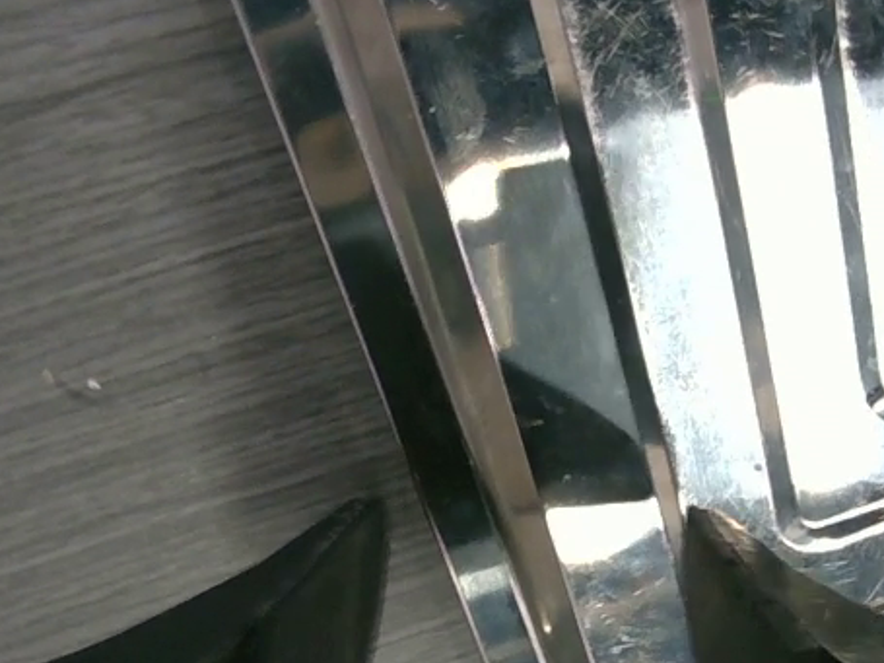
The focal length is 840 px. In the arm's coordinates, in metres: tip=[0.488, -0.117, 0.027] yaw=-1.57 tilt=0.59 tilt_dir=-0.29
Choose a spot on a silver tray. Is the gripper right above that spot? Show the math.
Silver tray: at (844, 244)
Where the gripper would land: (527, 514)
Error right in the picture ≈ 0.056 m
Error up in the picture ≈ 0.047 m
Picture right, in the arm's axes = (cos(yaw), sin(yaw)) = (cos(-1.57), sin(-1.57)) = (0.001, -1.000)
Picture up, in the arm's axes = (-sin(yaw), cos(yaw)) = (1.000, 0.001)
Move = error right × picture right + error up × picture up = 0.056 × (0.001, -1.000) + 0.047 × (1.000, 0.001) = (0.047, -0.056) m
Goal = tip + move = (0.488, -0.117) + (0.047, -0.056) = (0.535, -0.173) m
Length of the move = √(0.047² + (-0.056)²) = 0.073 m
Lined up (within 0.02 m)? 0.073 ≥ 0.02, so no
